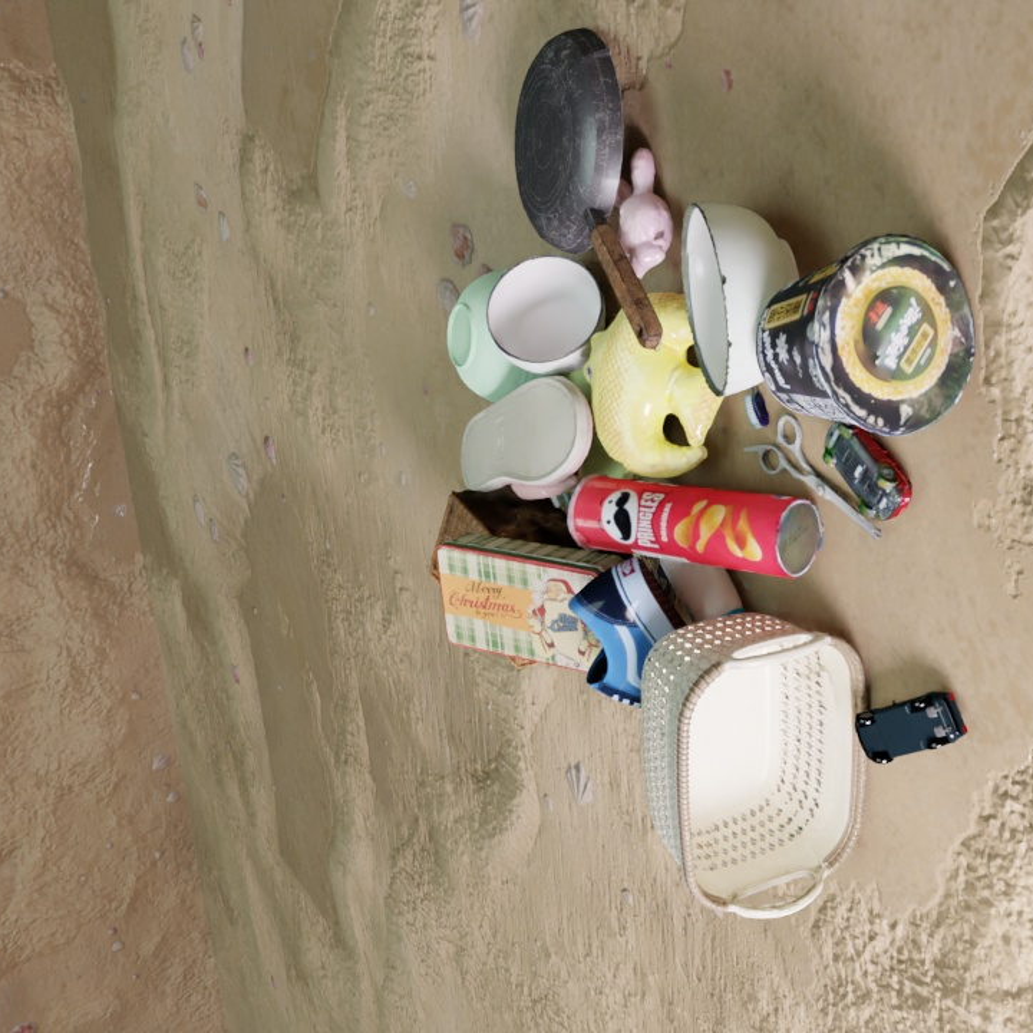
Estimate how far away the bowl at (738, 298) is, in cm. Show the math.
Edges: (739, 205), (739, 393)
Physical span ≈ 14.9 cm
Span in the image = 393 − 205 = 188 px
Focal length ≈ 1320 px
Distance from the camera = focal length × physical span ÷ span in the image = 1320 × 14.9 ÷ 188 = 104.6 cm
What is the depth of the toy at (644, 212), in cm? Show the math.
Edges: (633, 154), (663, 260)
Physical span ≈ 9.9 cm
Span in the image = √((663 − 633)² + (260 − 154)²) = 110 px
Distance from the camera = focal length × physical span ÷ span in the image = 1320 × 9.9 ÷ 110 = 118.8 cm
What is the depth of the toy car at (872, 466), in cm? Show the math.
Edges: (834, 424), (900, 514)
Physical span ≈ 8.8 cm
Span in the image = √((900 − 834)² + (514 − 424)²) = 112 px
Distance from the camera = focal length × physical span ÷ span in the image = 1320 × 8.8 ÷ 112 = 103.7 cm
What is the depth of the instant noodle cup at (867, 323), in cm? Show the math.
Edges: (757, 335), (976, 335)
Physical span ≈ 15.9 cm
Span in the image = 976 − 757 = 219 px
Distance from the camera = focal length × physical span ÷ span in the image = 1320 × 15.9 ÷ 219 = 95.8 cm
